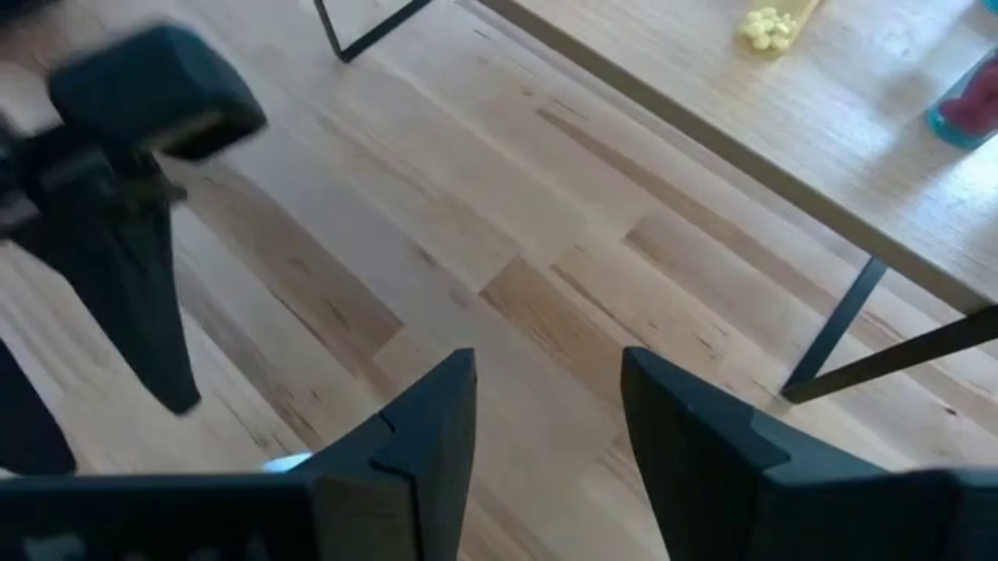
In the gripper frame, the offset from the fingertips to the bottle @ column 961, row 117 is 14.8 cm right, 4.8 cm up and 8.9 cm forward.
